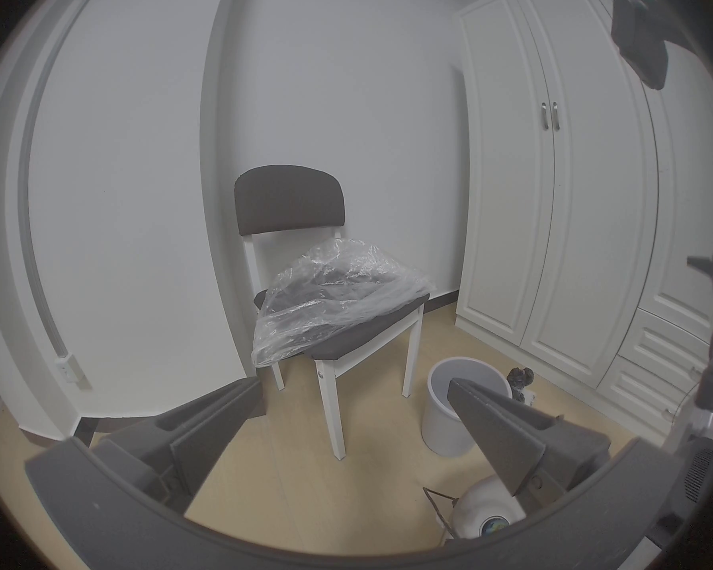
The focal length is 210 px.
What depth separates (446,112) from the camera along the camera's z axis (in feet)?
2.925

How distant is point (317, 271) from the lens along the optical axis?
47.8cm

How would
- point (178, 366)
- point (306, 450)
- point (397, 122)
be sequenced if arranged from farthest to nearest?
point (397, 122), point (306, 450), point (178, 366)

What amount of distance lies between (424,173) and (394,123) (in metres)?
0.291

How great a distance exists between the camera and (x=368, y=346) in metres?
0.427

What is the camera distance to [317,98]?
2.051ft

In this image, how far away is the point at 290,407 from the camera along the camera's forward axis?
0.671m

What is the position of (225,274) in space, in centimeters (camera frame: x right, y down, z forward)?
(-40.8, -3.1, 57.6)

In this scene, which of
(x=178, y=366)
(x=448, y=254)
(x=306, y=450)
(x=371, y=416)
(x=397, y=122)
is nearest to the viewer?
(x=178, y=366)

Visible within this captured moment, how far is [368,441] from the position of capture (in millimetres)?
553

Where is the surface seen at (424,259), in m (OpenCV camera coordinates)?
(0.389, -0.145, 1.147)

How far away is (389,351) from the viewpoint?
968 mm

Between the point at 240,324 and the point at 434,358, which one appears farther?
the point at 434,358

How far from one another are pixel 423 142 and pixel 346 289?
939 millimetres

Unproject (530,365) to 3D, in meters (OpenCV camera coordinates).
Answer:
(0.797, 0.374, 0.734)

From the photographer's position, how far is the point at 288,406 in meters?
0.674

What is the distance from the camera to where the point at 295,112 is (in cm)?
61.2

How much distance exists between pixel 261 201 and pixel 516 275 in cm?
100.1

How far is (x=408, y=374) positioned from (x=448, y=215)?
935 mm

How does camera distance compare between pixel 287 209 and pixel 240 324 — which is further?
pixel 240 324

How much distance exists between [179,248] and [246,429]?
610mm

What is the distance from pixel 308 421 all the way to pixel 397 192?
40.46 inches

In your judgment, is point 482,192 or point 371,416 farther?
point 482,192
